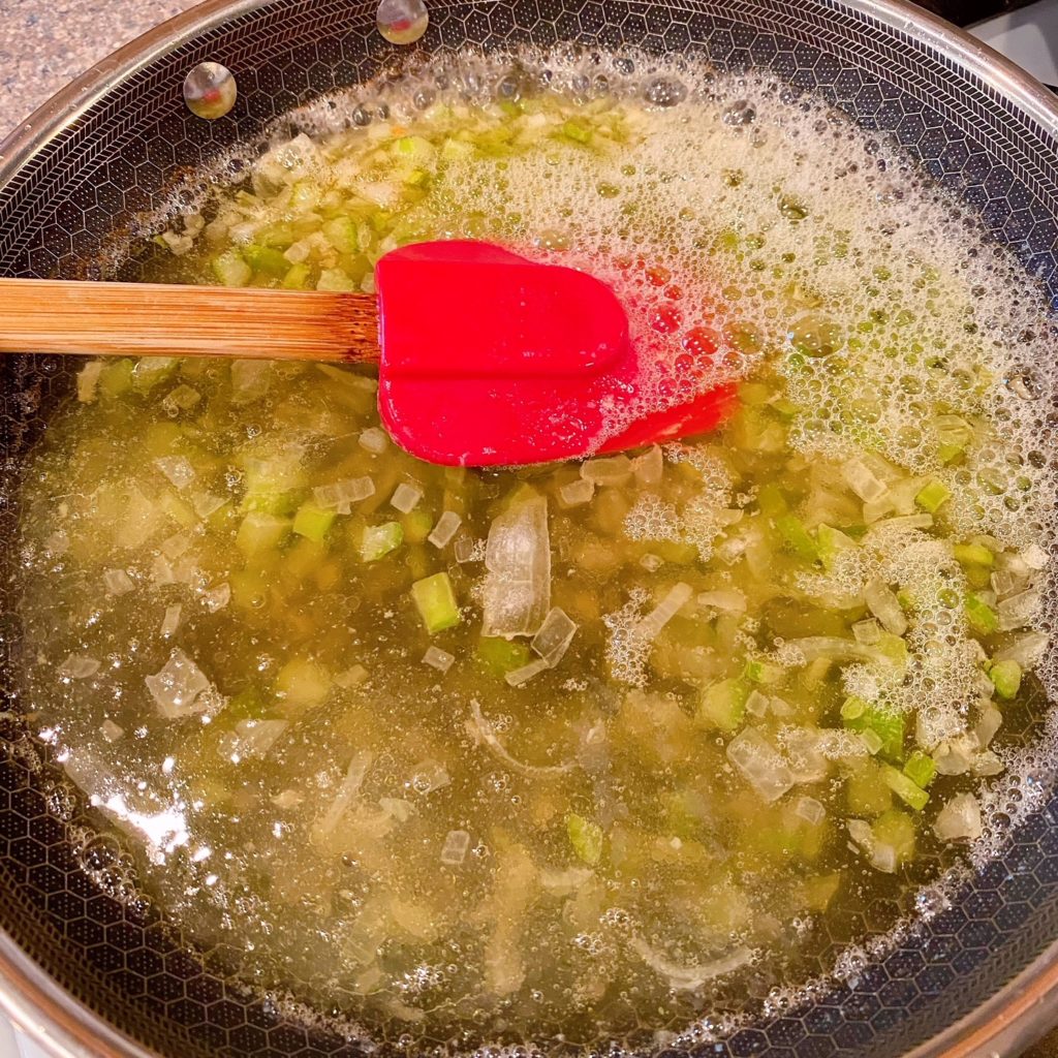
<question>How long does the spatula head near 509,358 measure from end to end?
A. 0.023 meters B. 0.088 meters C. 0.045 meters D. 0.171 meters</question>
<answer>B. 0.088 meters</answer>
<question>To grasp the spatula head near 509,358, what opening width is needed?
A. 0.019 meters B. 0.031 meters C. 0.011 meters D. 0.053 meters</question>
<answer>D. 0.053 meters</answer>
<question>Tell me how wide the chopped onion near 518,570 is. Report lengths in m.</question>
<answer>0.016 meters.</answer>
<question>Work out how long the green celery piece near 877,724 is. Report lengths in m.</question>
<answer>0.018 meters.</answer>
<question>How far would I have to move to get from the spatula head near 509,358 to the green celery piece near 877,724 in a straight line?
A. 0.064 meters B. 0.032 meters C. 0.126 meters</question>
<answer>C. 0.126 meters</answer>
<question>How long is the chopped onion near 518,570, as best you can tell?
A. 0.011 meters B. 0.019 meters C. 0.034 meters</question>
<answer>C. 0.034 meters</answer>
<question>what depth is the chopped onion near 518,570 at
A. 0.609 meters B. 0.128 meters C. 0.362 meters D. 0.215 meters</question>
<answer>C. 0.362 meters</answer>
